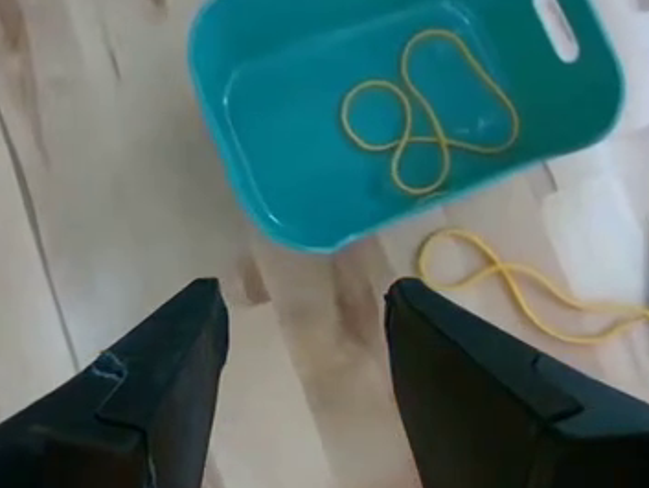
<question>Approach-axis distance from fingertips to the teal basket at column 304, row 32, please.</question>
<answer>7.1 in ahead.</answer>
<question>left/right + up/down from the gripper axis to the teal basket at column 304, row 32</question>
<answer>It's 0.4 in right and 1.4 in up in the gripper's frame.</answer>
